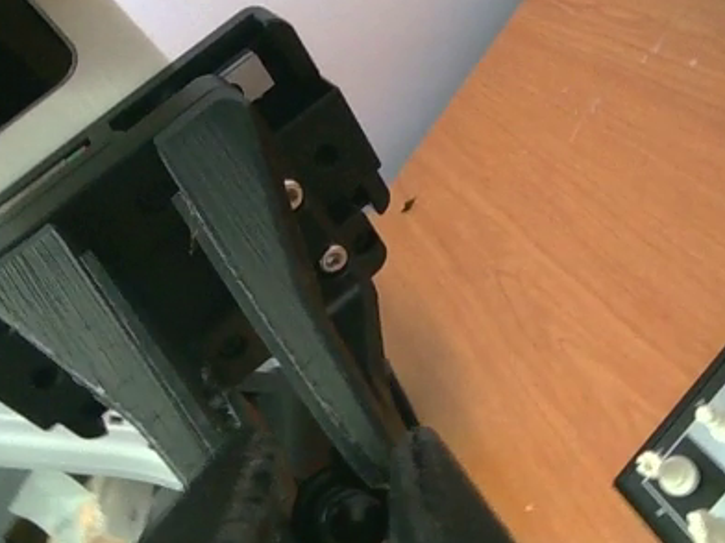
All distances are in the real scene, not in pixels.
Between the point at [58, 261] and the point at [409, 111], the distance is 61.7 cm.
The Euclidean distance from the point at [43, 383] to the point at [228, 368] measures 4.2 cm.
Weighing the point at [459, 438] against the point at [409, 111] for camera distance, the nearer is the point at [459, 438].
